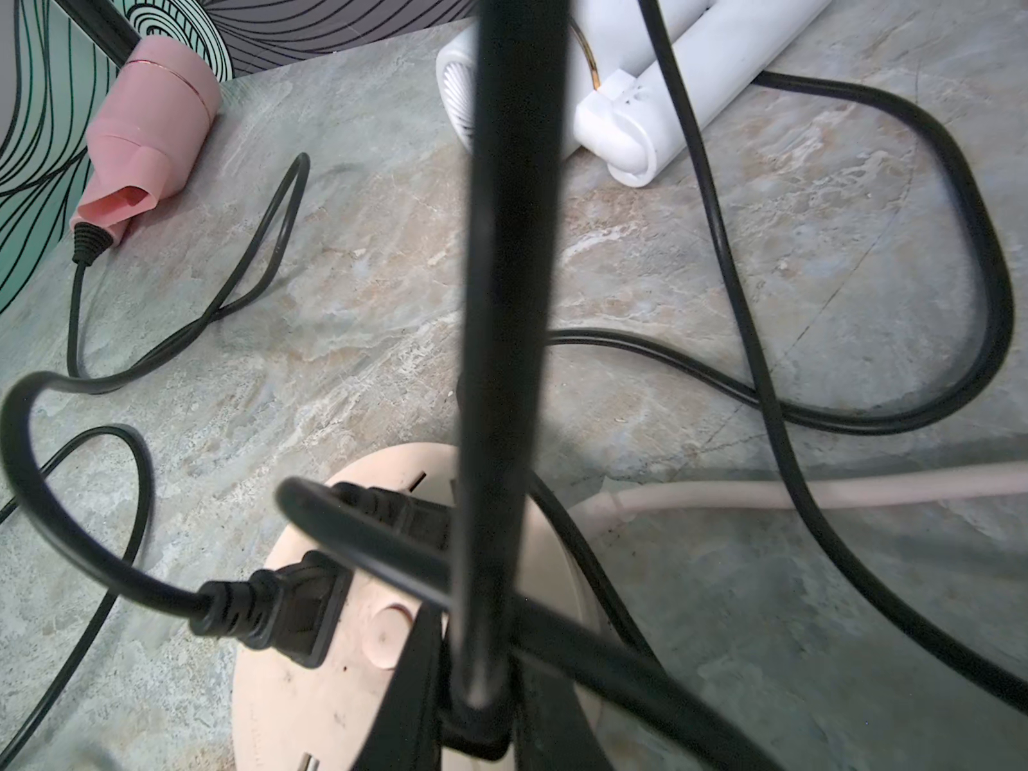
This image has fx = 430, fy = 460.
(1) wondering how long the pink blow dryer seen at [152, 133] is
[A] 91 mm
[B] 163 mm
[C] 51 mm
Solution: B
